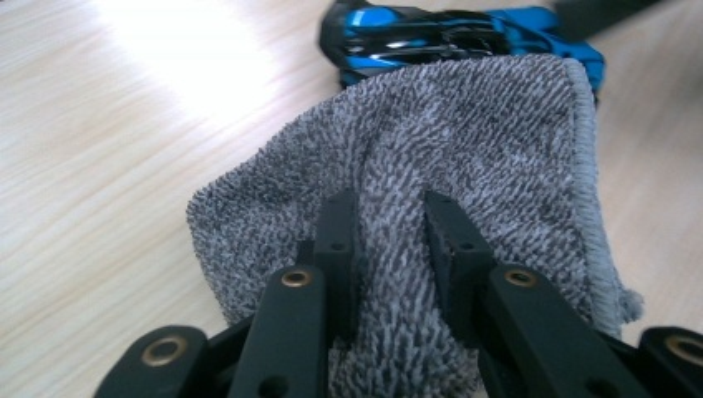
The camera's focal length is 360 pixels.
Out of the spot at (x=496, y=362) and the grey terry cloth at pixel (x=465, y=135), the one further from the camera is the grey terry cloth at pixel (x=465, y=135).
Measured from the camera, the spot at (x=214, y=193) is 108 millimetres away.
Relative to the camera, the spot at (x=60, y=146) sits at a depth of 191 millimetres.
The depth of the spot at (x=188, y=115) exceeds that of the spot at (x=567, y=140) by 109 millimetres.
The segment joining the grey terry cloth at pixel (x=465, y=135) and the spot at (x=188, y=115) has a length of 163 millimetres.
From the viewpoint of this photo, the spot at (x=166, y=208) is 168 millimetres away.
